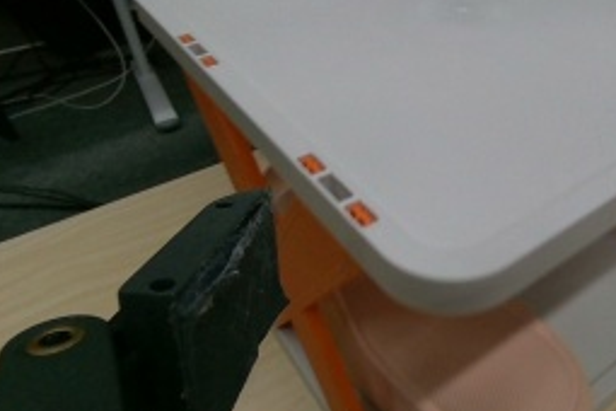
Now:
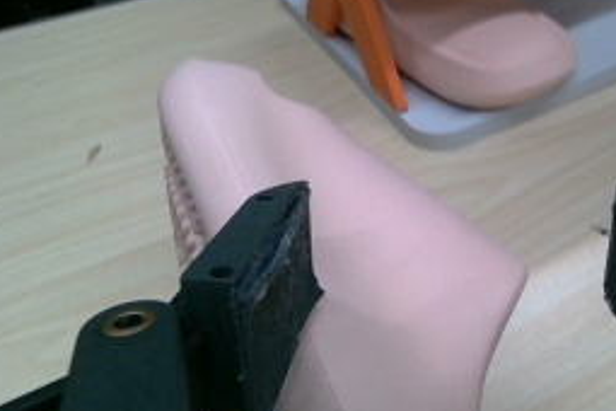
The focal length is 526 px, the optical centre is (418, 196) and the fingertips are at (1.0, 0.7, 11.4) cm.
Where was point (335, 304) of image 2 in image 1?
out of view
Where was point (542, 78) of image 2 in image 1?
out of view
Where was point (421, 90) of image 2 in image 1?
out of view
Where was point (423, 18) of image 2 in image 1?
[402, 344]
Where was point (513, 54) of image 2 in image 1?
out of view
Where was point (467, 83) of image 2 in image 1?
out of view
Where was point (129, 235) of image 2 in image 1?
out of view
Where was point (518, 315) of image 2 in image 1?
out of view
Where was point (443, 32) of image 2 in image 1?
[432, 379]
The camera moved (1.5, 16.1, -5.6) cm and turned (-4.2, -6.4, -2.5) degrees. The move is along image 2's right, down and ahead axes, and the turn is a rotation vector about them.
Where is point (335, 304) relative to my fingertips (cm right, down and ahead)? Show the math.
Same point in image 1: out of view, so can't triangulate
Estimated depth ~ 12.0 cm
Right of the camera = (x - centre x) * depth / focal length = (335 - 418) * 12.0 / 526 = -1.9 cm
Down from the camera = (y - centre y) * depth / focal length = (304 - 196) * 12.0 / 526 = 2.5 cm
Offset = (right, down, depth) - fingertips = (-1.9, 2.5, 12.0) - (1.0, 0.7, 11.4) = (-2.9, 1.8, 0.6) cm
Is that point where the fingertips would close? no
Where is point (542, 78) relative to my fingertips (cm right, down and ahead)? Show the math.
Same point in image 1: out of view, so can't triangulate
Estimated depth ~ 28.7 cm
Right of the camera = (x - centre x) * depth / focal length = (542 - 418) * 28.7 / 526 = 6.8 cm
Down from the camera = (y - centre y) * depth / focal length = (78 - 196) * 28.7 / 526 = -6.4 cm
Offset = (right, down, depth) - fingertips = (6.8, -6.4, 28.7) - (1.0, 0.7, 11.4) = (5.8, -7.1, 17.3) cm
Is that point where the fingertips would close? no
